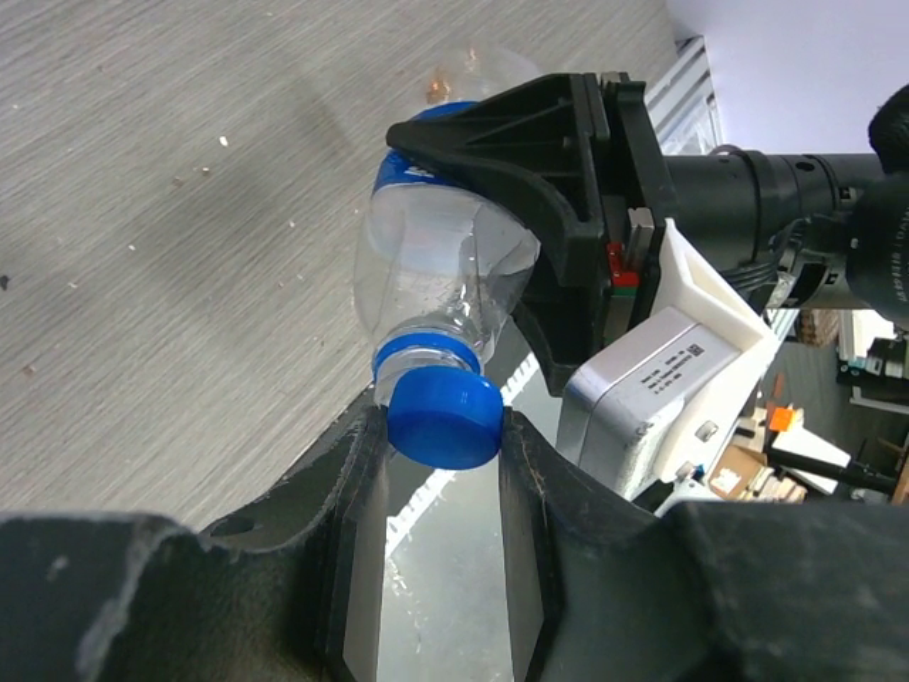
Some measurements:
Measured from the fingertips, the small round blue plastic cap seen at (446, 411) is 2.2 cm away.
From the end effector fingertips to the blue label seen at (395, 171) it is 11.4 cm.
Measured at the fingertips, my distance to the bottle seen at (446, 259) is 5.3 cm.
